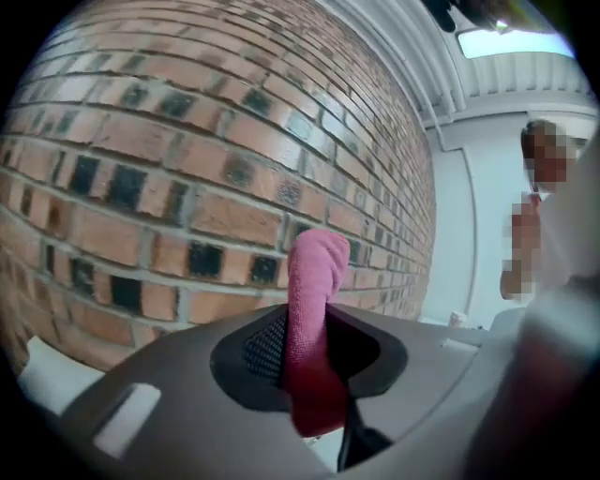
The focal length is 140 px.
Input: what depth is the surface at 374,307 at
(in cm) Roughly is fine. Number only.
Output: 39
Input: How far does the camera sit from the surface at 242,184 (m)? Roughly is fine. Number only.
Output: 0.17
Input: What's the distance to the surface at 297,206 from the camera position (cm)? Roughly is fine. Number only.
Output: 22
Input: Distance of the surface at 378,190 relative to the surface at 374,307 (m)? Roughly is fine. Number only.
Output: 0.35
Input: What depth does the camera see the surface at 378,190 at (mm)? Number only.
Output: 351
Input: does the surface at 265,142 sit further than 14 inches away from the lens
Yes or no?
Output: No
